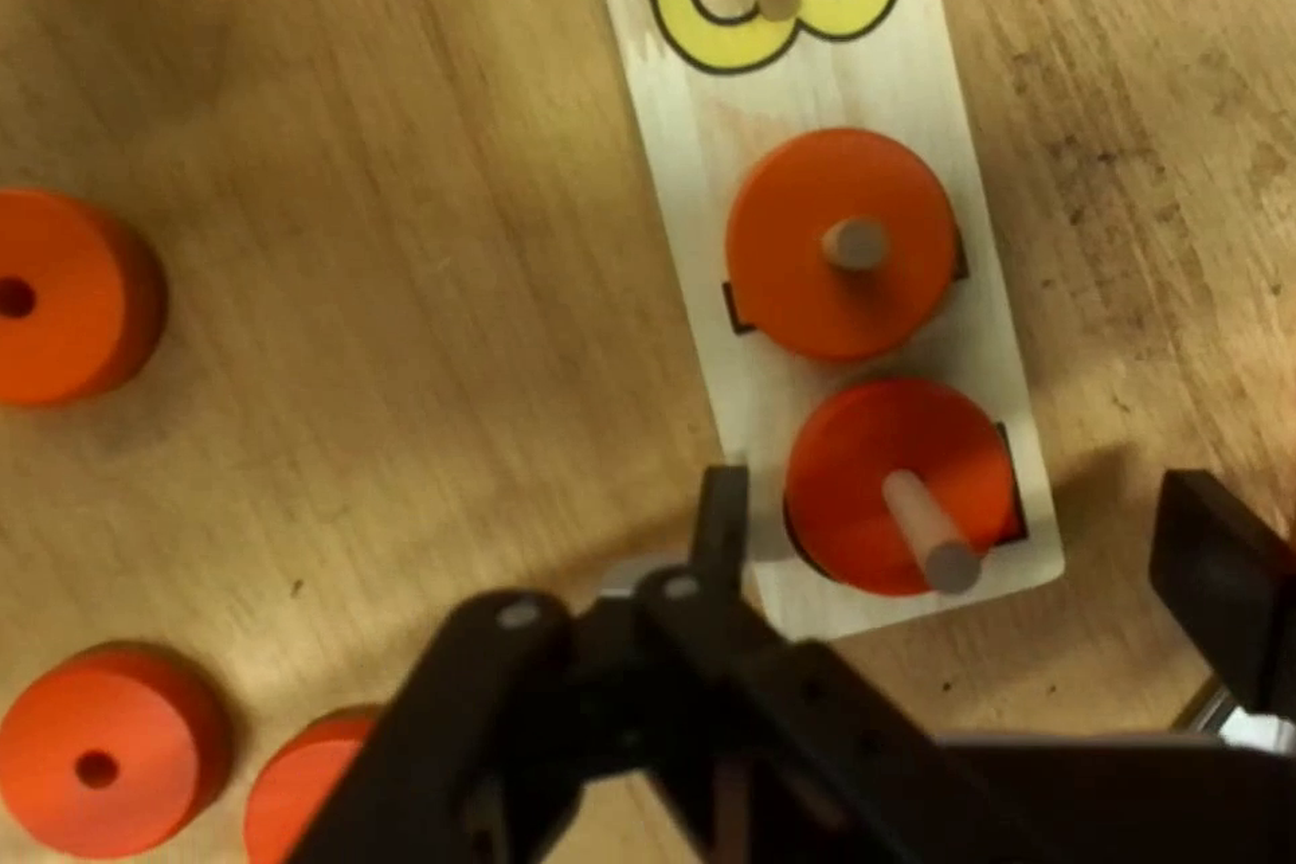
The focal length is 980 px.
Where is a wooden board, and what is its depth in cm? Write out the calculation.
Location: (747, 79)
Opposite edges: (678, 274), (983, 198)
Size in pixels = sqrt((983 - 678)^2 + (274 - 198)^2) = 314 px
True size: about 5.5 cm
Depth = focal length * true size / size in pixels = 980 * 5.5 / 314 = 17.2 cm
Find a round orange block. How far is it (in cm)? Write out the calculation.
Location: (36, 274)
Opposite edges: (39, 191), (39, 405)
Size in pixels = 405 - 191 = 214 px
True size: about 3.5 cm
Depth = focal length * true size / size in pixels = 980 * 3.5 / 214 = 16.0 cm
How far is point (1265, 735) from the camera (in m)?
0.181
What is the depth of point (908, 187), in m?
0.155
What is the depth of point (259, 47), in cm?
16.5
